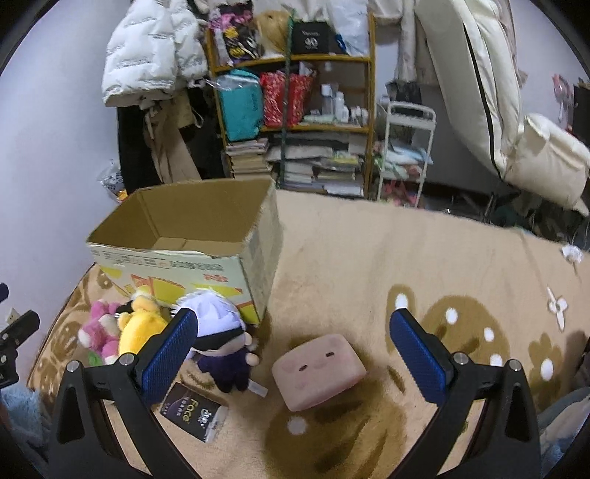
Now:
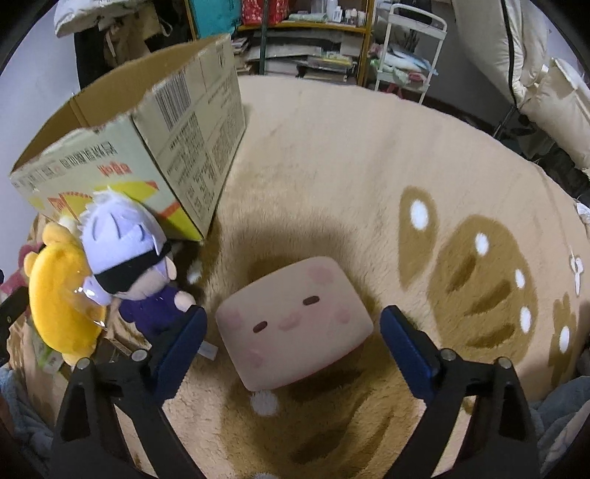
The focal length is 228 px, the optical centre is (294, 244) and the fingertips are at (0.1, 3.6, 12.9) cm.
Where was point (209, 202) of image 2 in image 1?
[264, 300]
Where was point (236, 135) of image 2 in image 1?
[277, 253]
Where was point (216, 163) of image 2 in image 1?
[268, 275]
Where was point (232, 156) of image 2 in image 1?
[275, 268]
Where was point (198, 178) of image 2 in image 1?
[261, 286]
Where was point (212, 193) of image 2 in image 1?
[265, 295]
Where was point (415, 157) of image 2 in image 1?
[403, 260]
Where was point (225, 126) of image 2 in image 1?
[272, 249]
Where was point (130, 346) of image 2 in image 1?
[197, 389]
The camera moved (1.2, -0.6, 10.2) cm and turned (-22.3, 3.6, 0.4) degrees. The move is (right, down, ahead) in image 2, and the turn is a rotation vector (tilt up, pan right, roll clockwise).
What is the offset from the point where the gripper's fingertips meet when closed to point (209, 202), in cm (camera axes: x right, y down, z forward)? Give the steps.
In image 1: (264, 300)
Lens distortion: too large to triangulate
Depth by eye ≈ 15.9 cm
Right of the camera ≈ -6.3 cm
Down from the camera ≈ -3.1 cm
From the fingertips = (right, down, depth) - fingertips = (-6.3, -3.1, 15.9) - (0.1, 3.6, 12.9) = (-6.4, -6.7, 3.0) cm
Between the fingers? no
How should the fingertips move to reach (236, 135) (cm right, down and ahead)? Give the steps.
In image 1: (277, 253)
Lens distortion: too large to triangulate
Depth by eye ≈ 19.2 cm
Right of the camera ≈ -5.4 cm
Down from the camera ≈ -10.2 cm
From the fingertips = (right, down, depth) - fingertips = (-5.4, -10.2, 19.2) - (0.1, 3.6, 12.9) = (-5.5, -13.8, 6.3) cm
Between the fingers? no
